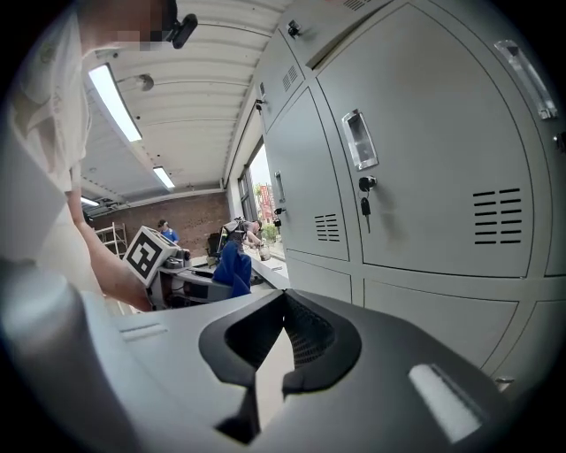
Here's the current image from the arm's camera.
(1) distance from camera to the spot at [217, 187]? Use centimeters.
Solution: Roughly 428.8 cm from the viewpoint.
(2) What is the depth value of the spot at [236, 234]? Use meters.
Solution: Approximately 2.244 m.
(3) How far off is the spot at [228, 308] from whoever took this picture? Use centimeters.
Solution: I'd estimate 7.2 cm.
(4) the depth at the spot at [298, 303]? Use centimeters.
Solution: 8.5 cm from the camera.
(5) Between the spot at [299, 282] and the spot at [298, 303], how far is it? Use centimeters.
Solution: Roughly 38.5 cm.
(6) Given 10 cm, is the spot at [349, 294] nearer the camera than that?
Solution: no
